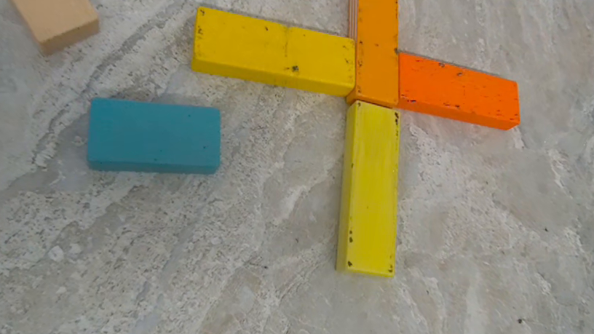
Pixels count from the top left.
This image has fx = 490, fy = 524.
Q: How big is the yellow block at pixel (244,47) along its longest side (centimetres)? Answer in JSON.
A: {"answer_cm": 8.8}
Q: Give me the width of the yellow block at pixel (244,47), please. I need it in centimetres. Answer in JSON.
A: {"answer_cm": 3.1}
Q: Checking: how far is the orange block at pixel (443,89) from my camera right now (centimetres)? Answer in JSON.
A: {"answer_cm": 29.9}
